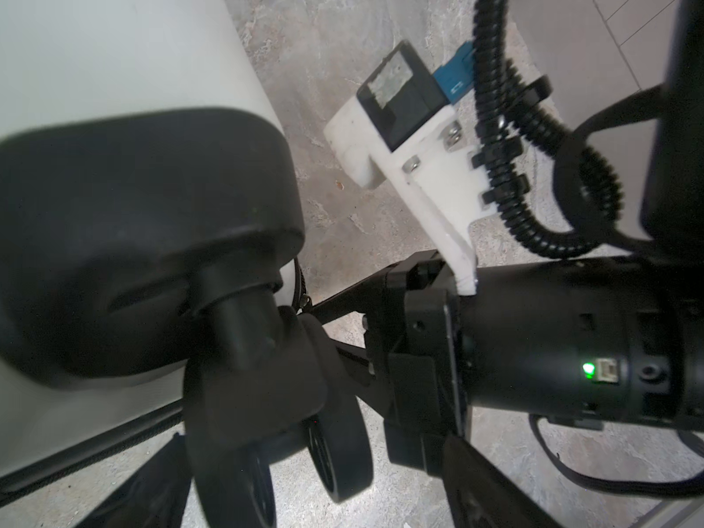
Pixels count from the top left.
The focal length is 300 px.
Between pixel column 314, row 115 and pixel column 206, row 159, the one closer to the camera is pixel column 206, row 159.
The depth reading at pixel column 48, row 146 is 50 mm.
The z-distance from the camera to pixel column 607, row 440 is 336 mm.
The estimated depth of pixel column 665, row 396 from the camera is 101 mm.
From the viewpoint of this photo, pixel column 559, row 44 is 475 mm away.
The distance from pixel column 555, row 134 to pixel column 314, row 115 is 263 mm.
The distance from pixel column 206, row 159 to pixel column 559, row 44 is 588 mm.
